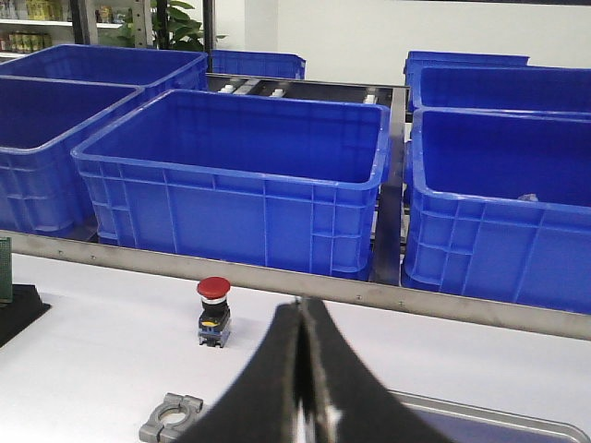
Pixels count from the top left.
* **range to the point at x=32, y=290:** 57.1 centimetres
* **depth of the point at x=519, y=156:** 77.5 centimetres
* **distance camera to the point at x=500, y=408:** 46.2 centimetres
* **the point at x=318, y=424 camera range:** 7.0 centimetres
* **the point at x=176, y=176 range from camera:** 59.8 centimetres
* **lens-to-point at x=413, y=158 distance:** 61.0 centimetres
